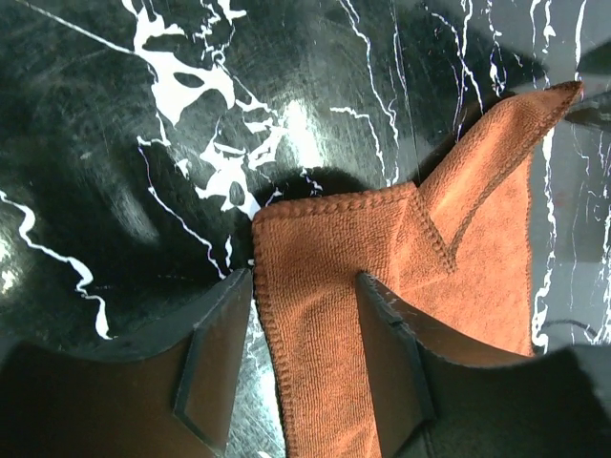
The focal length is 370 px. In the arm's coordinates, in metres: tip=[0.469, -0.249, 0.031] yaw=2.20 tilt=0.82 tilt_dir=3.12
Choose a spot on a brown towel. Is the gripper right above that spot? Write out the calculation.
Brown towel: at (423, 238)
Spot straight below the gripper: (291, 274)
Error right in the image ≈ 0.069 m
Error up in the image ≈ 0.009 m
Image right, in the arm's axes = (cos(yaw), sin(yaw)) = (cos(2.20), sin(2.20)) = (-0.589, 0.808)
Image up, in the arm's axes = (-sin(yaw), cos(yaw)) = (-0.808, -0.589)
Move = error right × image right + error up × image up = 0.069 × (-0.589, 0.808) + 0.009 × (-0.808, -0.589) = (-0.048, 0.050) m
Target = tip + move = (0.469, -0.249) + (-0.048, 0.050) = (0.421, -0.199) m
Distance to move = √((-0.048)² + 0.050²) = 0.069 m
Lined up (within 0.02 m)? 0.069 ≥ 0.02, so no
